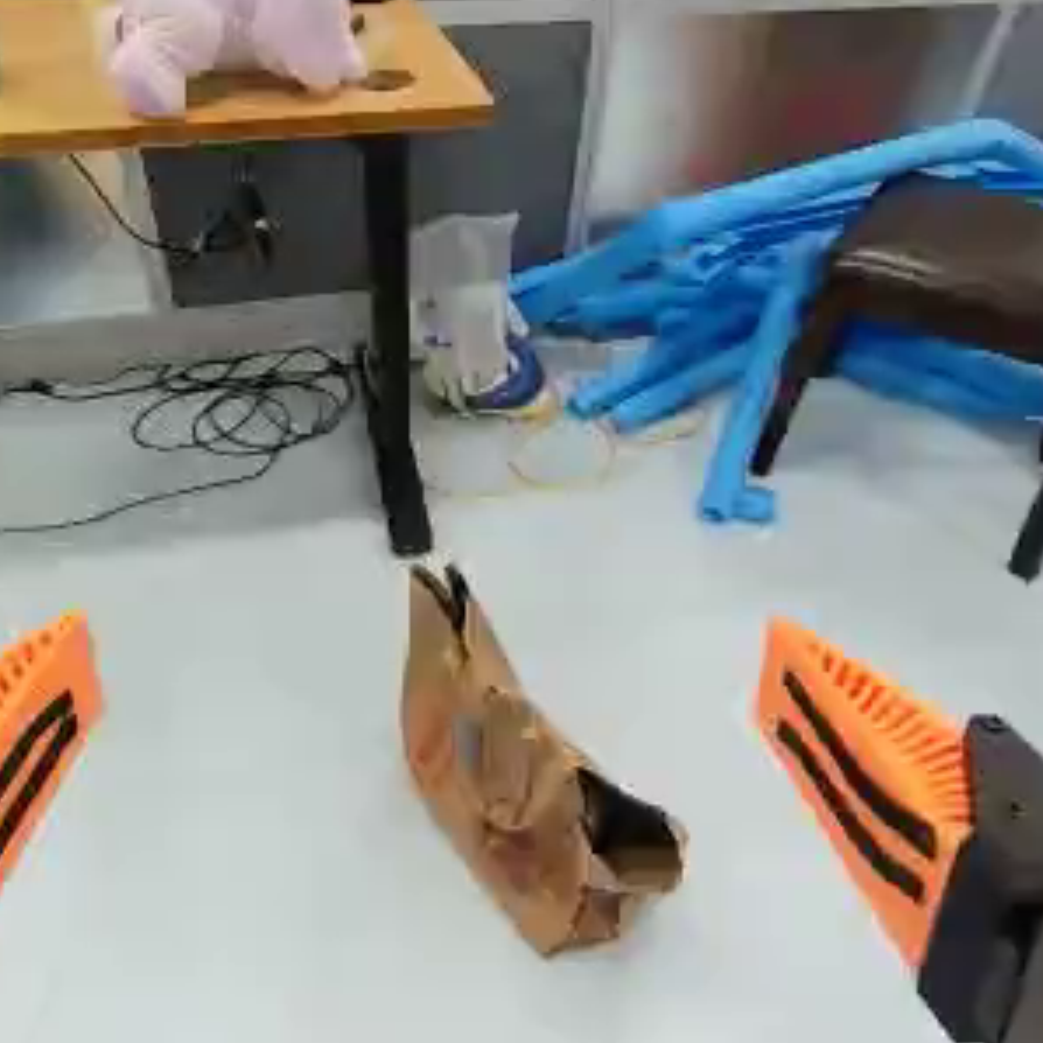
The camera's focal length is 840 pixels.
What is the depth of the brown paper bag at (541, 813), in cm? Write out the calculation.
Physical size ≈ 36.1 cm
Edge pixels: (406, 657), (632, 919)
Apparent size = √((632 − 406)² + (919 − 657)²) = 346 px
Depth = focal length × physical size ÷ apparent size = 840 × 36.1 ÷ 346 = 87.6 cm
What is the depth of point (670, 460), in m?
1.552
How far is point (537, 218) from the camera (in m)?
1.737
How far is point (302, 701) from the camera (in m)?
1.155
